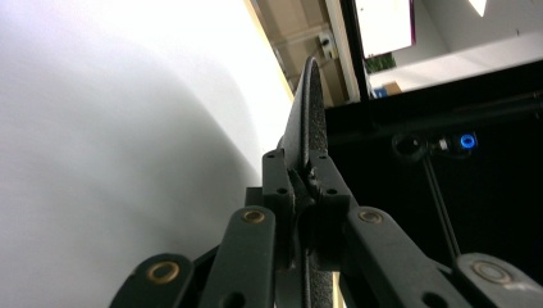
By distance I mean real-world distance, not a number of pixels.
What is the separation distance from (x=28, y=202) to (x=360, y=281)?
119 mm

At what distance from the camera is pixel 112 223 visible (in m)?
0.134

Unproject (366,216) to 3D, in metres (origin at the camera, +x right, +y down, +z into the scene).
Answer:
(0.024, 0.016, 0.070)

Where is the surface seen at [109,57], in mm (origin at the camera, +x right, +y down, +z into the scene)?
(-87, -52, 148)

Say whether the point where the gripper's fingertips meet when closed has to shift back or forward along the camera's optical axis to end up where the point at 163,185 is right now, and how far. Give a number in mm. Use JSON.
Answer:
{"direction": "forward", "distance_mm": 57}

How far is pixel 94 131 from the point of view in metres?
0.133

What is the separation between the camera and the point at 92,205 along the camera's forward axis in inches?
4.99

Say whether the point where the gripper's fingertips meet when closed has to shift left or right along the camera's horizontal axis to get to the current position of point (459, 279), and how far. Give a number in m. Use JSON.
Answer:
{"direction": "right", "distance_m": 0.026}

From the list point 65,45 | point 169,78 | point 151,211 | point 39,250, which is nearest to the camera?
point 39,250

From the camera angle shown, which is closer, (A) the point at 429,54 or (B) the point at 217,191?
(B) the point at 217,191

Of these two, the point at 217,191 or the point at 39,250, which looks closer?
the point at 39,250

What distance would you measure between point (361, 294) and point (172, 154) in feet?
0.492

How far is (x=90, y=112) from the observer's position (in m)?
0.132

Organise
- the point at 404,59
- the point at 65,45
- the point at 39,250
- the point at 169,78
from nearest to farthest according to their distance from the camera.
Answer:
the point at 39,250, the point at 65,45, the point at 169,78, the point at 404,59

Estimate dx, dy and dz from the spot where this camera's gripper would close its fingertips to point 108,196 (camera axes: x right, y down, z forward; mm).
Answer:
(-89, 13, 21)

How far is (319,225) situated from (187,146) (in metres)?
0.143

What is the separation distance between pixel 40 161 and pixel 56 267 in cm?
4.2

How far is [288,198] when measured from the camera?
0.080 m

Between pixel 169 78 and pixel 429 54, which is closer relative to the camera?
pixel 169 78

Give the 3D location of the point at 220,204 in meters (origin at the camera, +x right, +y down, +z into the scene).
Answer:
(-0.042, 0.041, 0.229)

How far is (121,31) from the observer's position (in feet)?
0.518

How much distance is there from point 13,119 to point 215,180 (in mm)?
139

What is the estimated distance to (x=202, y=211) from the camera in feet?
0.671

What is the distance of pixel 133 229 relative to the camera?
5.72 inches

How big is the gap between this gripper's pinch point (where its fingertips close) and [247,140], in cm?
19.1

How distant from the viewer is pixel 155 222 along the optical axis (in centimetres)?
16.0

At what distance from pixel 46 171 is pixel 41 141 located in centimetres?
1.2
